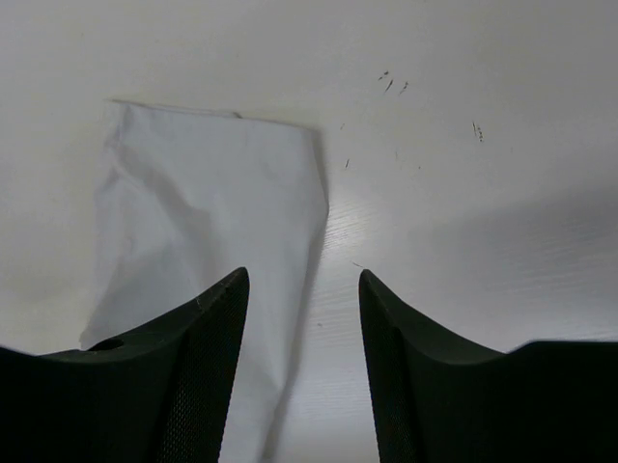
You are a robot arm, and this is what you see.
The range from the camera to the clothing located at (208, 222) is 40.4 cm.
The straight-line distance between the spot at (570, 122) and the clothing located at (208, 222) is 34.7 cm.
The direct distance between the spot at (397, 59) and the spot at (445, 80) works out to 4.8 cm.
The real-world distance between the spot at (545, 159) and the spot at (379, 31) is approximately 18.5 cm.
